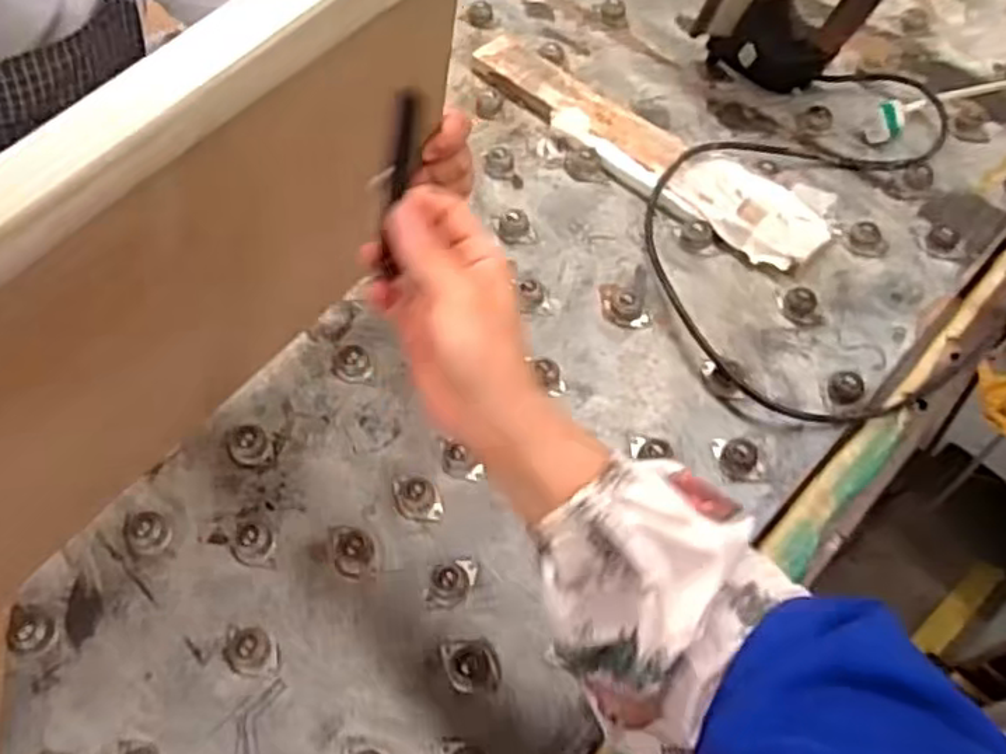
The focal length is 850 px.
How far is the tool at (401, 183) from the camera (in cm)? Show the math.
Edge pixels: (413, 88), (387, 278)
Physical span across the line of sight ≈ 9.1 cm
Span in the image = √((413 - 387)² + (278 - 88)²) = 192 px
Depth = focal length × physical span / span in the image = 850 × 9.1 / 192 = 40.3 cm
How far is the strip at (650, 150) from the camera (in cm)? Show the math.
Edge pixels: (476, 48), (814, 255)
Physical span across the line of sight ≈ 38.0 cm
Span in the image = √((814 - 476)² + (255 - 48)²) = 396 px
Depth = focal length × physical span / span in the image = 850 × 38.0 / 396 = 81.6 cm
